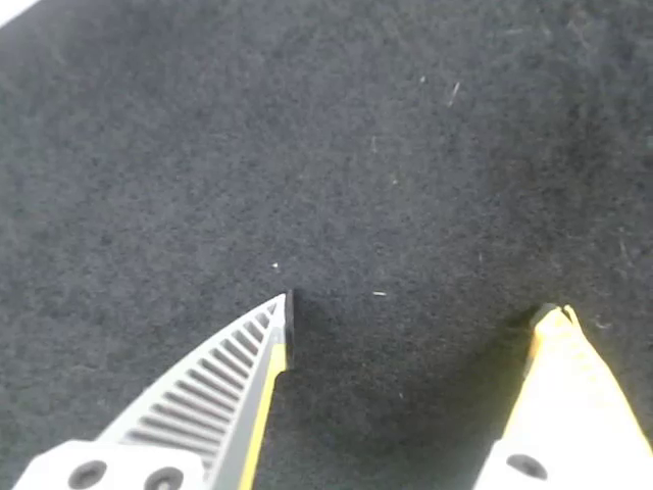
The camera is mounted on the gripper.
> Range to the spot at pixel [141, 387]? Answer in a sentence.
Measured from the camera, the spot at pixel [141, 387] is 125 mm away.
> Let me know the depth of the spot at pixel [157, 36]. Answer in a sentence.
From the viewpoint of this photo, the spot at pixel [157, 36] is 101 mm away.
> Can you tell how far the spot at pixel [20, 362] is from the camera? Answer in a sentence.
From the lens, the spot at pixel [20, 362] is about 123 mm away.
